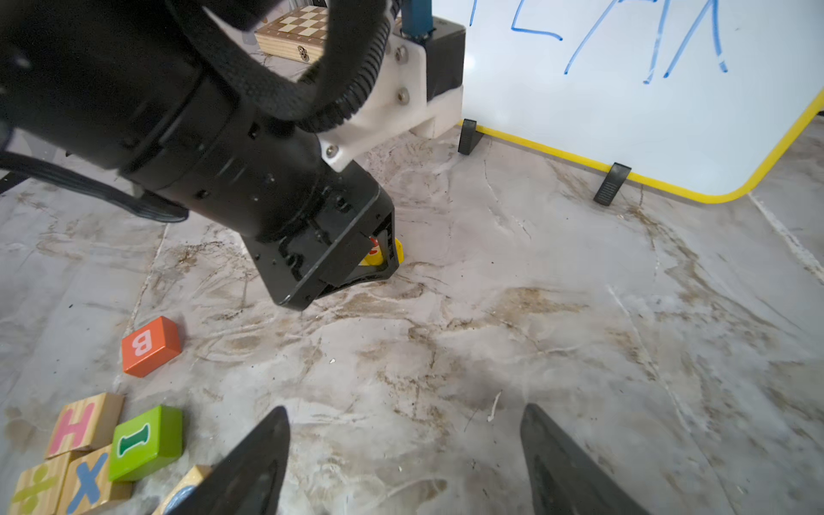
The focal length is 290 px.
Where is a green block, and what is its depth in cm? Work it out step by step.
Position in the image: (147, 444)
Edge pixels: (132, 418), (157, 470)
Size in the image = √((157 − 132)² + (470 − 418)²) = 58 px
Real size ≈ 3.3 cm
Depth = focal length × real size / size in the image = 290 × 3.3 / 58 = 16.5 cm
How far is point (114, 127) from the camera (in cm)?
7.7
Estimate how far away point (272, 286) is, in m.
0.12
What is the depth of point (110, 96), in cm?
7.3
